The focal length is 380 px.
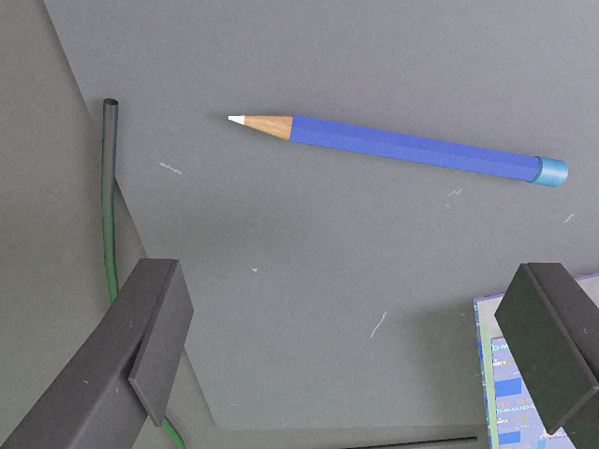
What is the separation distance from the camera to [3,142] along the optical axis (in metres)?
0.12

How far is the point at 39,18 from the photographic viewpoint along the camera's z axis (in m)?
0.10

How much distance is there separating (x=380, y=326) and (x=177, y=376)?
0.12 m

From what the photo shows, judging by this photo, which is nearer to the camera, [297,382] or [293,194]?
[293,194]

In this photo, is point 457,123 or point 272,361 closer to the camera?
point 457,123

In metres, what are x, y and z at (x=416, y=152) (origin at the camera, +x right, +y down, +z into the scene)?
(0.035, -0.021, 0.114)

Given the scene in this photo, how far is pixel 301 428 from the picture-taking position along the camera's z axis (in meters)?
0.26

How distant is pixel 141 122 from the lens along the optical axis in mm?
116

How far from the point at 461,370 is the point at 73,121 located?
213 mm

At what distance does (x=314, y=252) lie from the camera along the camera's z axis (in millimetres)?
151

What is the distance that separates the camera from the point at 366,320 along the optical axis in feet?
0.59

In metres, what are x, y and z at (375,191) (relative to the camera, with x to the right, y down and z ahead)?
(0.026, -0.011, 0.132)

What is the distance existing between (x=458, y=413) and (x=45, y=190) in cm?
25.3

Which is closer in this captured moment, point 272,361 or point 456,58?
point 456,58

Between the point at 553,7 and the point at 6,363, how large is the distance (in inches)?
10.89

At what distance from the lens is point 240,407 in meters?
0.23

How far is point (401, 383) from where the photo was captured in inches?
8.50
